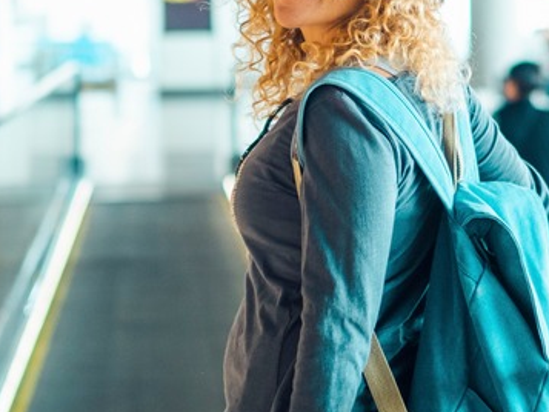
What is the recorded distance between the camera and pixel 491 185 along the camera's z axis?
1.81m

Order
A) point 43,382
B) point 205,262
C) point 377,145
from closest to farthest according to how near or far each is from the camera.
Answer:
point 377,145 < point 43,382 < point 205,262

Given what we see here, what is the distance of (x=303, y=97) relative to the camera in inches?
63.5

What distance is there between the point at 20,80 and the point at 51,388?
2701 cm

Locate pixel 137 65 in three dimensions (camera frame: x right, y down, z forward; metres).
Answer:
(-3.31, -3.40, 35.22)

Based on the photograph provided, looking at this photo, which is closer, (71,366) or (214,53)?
(71,366)

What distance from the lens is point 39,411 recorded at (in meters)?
6.94

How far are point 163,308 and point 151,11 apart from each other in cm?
2323

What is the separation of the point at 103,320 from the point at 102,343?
61 cm

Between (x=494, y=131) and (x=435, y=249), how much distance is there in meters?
0.39

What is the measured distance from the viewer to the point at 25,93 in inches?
1090

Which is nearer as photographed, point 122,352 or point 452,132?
point 452,132

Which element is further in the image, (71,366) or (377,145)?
(71,366)

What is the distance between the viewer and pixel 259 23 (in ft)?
6.59

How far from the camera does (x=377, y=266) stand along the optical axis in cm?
160

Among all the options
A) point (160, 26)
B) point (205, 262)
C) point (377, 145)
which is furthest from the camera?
point (160, 26)

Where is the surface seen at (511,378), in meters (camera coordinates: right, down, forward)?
(0.27, 0.20, 1.70)

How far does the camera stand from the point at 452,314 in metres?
1.71

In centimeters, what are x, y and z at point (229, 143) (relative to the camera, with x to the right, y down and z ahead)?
(-61, -85, 1983)

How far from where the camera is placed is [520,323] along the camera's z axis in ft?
5.63

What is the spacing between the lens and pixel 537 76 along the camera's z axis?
23.4 ft

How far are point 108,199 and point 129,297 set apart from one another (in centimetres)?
469

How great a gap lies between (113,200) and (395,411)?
41.0ft
